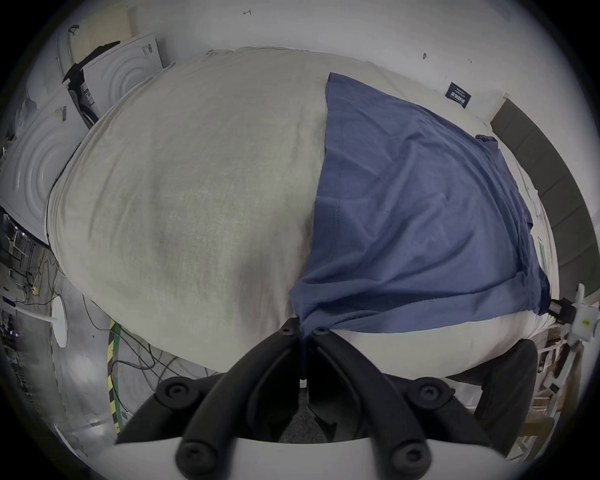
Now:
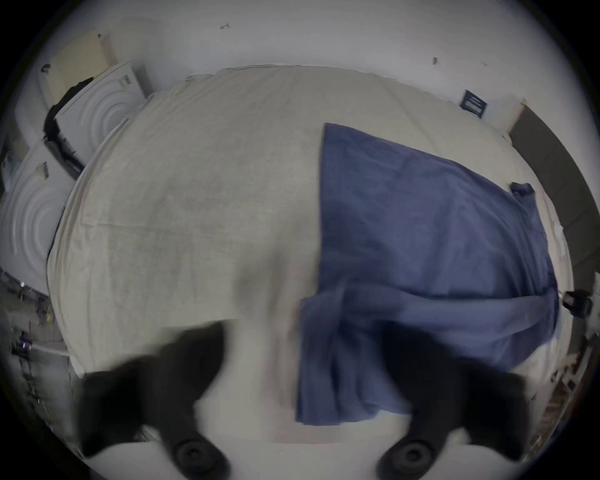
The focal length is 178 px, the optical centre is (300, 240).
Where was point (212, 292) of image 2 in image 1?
[258, 125]
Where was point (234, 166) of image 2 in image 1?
[271, 85]
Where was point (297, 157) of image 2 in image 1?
[312, 86]
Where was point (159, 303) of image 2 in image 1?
[208, 136]
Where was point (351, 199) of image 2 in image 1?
[347, 102]
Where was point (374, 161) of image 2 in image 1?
[361, 94]
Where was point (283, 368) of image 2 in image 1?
[309, 157]
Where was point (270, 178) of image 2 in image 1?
[296, 91]
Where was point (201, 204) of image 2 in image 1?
[249, 97]
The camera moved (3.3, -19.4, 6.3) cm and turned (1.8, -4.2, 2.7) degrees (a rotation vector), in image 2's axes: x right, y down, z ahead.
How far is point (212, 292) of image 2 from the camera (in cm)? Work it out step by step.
Same point in image 1: (258, 125)
Lens distortion: too large to triangulate
Depth ≈ 14.8 cm
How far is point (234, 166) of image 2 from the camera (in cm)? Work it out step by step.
Same point in image 1: (271, 85)
Lens distortion: too large to triangulate
Depth ≈ 20.7 cm
